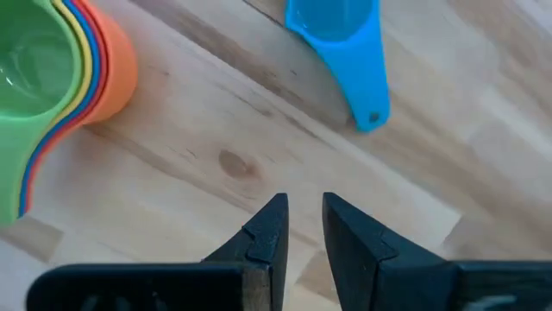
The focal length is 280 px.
The distance between the lens and the blue cup @ [341, 43] is 7.5 inches.
The distance between the lens and pixel [239, 252] is 2.4 inches.
The distance between the lens and pixel [72, 241] is 8.8 inches.
The distance between the lens and pixel [326, 137] is 9.0 inches.
The distance between the lens and pixel [521, 60] is 9.2 inches.
